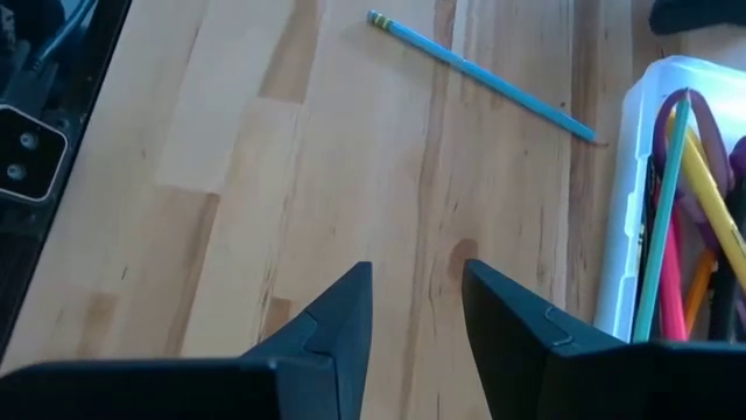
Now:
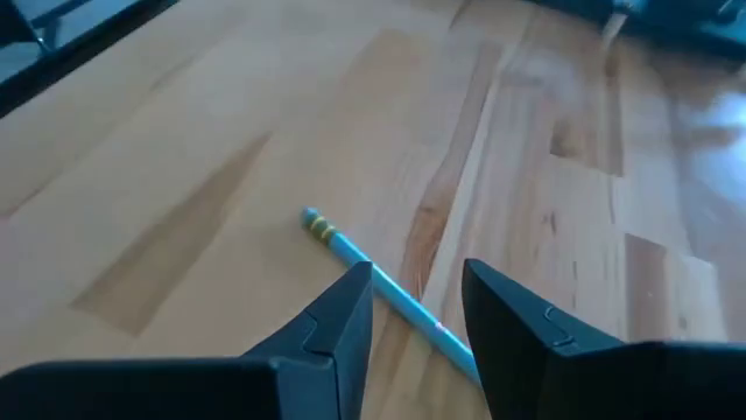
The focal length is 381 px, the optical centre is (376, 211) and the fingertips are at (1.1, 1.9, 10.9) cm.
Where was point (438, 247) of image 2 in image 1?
[455, 16]
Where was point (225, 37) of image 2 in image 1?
out of view
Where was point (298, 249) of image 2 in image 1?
[372, 37]
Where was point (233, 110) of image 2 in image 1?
out of view
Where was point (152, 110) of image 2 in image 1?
out of view
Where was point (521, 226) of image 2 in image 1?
out of view
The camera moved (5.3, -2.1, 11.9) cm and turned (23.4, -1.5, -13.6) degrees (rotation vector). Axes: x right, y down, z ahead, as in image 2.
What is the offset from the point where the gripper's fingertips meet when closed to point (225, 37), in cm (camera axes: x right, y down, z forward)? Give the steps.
Same point in image 1: out of view, so can't triangulate
Estimated depth ≈ 24.9 cm
Right of the camera ≈ -10.0 cm
Down from the camera ≈ -11.5 cm
From the fingertips = (right, down, depth) − fingertips = (-10.0, -11.5, 24.9) − (1.1, 1.9, 10.9) = (-11.1, -13.4, 14.0) cm
Between the fingers? no
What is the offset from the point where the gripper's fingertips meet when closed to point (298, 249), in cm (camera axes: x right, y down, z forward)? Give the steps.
Same point in image 1: (372, 37)
Lens distortion: small
With the camera's turn undone = (372, 37) rotated by (-23.4, 1.5, 13.6) degrees = (402, 207)
Parallax in x = 402 − 298 = 104 px
Pixels from centre = 402 − 376 = 26 px
Depth = (focal length × move right − pixels from centre × move ahead) / parallax = (381 × 5.3 − 26 × 11.9) / 104 = (2019.3 − 309.4) / 104 = 1709.9 / 104 = 16.4 cm
Right of the camera = (x − centre x) × depth / focal length = (298 − 376) × 16.4 / 381 = -3.4 cm
Down from the camera = (y − centre y) × depth / focal length = (249 − 211) × 16.4 / 381 = 1.6 cm
From the fingertips = (right, down, depth) − fingertips = (-3.4, 1.6, 16.4) − (1.1, 1.9, 10.9) = (-4.5, -0.3, 5.5) cm
Between the fingers? no
